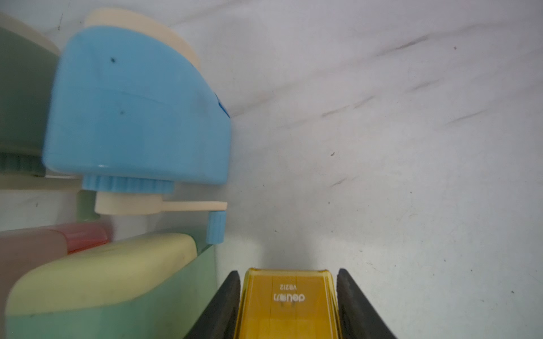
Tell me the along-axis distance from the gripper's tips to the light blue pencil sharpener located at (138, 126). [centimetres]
About 0.9 centimetres, forward only.
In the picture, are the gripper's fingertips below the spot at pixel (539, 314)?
No.
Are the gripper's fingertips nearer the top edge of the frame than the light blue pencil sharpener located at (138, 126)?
No.
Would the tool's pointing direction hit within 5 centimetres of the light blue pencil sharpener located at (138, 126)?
no
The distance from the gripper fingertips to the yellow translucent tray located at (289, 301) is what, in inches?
The yellow translucent tray located at (289, 301) is 0.9 inches away.
